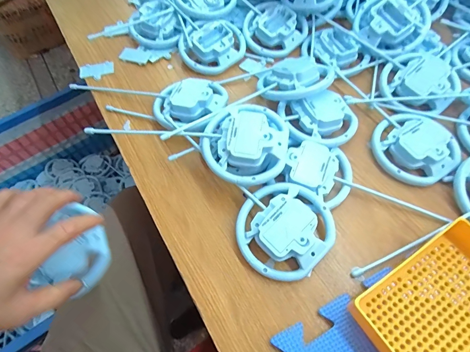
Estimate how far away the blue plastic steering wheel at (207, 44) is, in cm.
47.7
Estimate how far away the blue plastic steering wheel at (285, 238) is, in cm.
32.8
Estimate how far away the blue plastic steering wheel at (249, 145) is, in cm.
36.0
